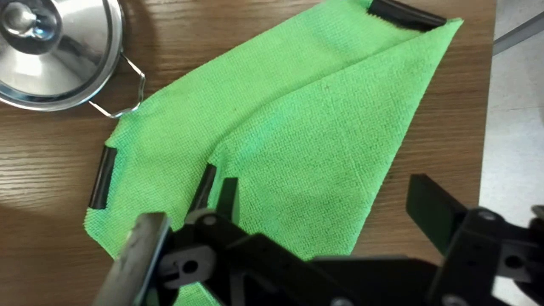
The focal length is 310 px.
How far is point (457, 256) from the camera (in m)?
0.088
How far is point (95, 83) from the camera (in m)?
0.188
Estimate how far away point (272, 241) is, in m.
0.095
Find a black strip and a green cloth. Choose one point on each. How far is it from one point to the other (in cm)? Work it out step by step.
Black strip: at (100, 189), depth ≈ 22.3 cm
Green cloth: at (291, 111), depth ≈ 21.4 cm
Offset in the image plane ≈ 14.6 cm
Depth offset = 22.3 − 21.4 = 0.9 cm
Total distance = √(offset in the image plane² + depth offset²) = √(14.6² + 0.9²) = 14.6 cm
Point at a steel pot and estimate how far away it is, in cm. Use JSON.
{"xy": [61, 34], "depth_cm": 18.0}
